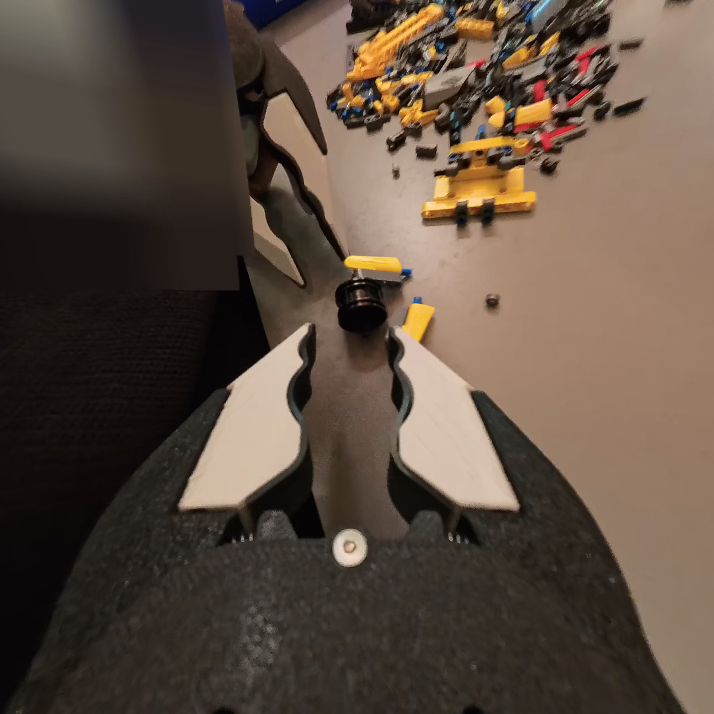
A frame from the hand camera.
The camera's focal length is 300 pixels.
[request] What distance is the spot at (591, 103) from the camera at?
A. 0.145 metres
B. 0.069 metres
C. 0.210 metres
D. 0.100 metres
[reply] C. 0.210 metres
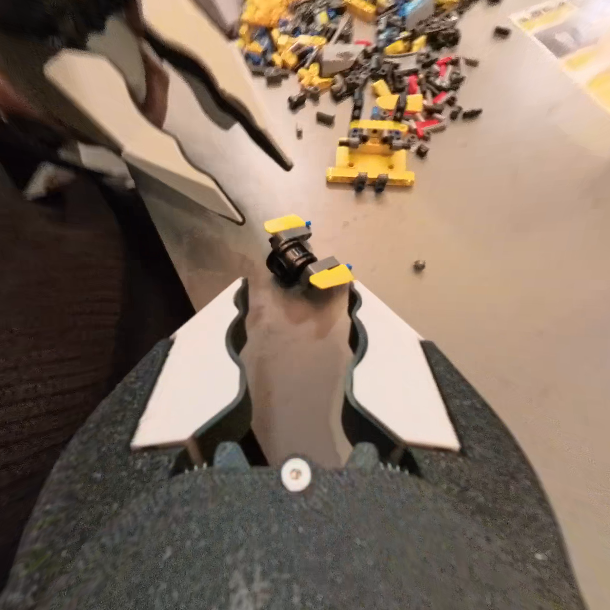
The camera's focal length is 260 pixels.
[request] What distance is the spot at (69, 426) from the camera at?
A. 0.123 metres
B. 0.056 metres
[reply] A. 0.123 metres
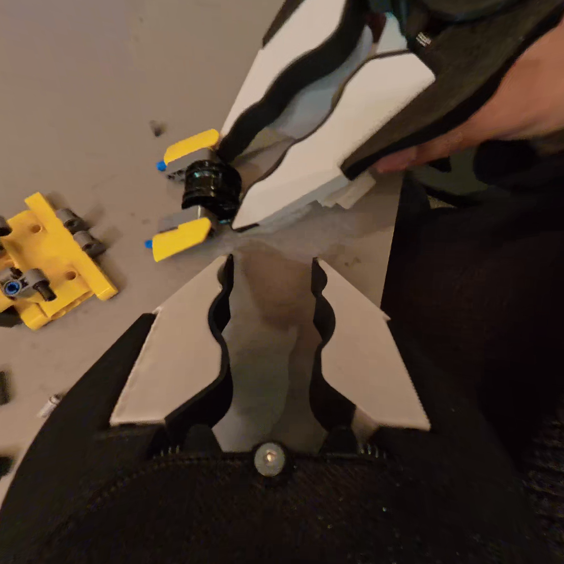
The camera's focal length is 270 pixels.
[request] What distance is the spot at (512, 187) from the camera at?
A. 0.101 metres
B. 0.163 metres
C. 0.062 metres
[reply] B. 0.163 metres
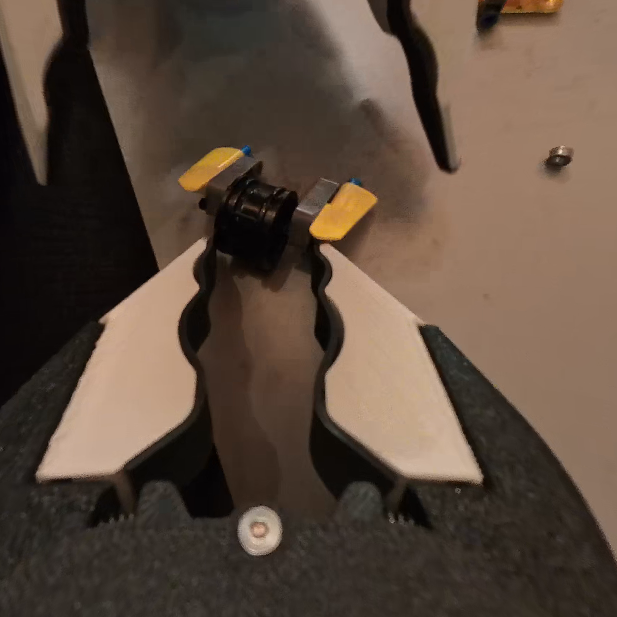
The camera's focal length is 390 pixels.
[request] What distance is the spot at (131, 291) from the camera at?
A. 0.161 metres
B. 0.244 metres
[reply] A. 0.161 metres
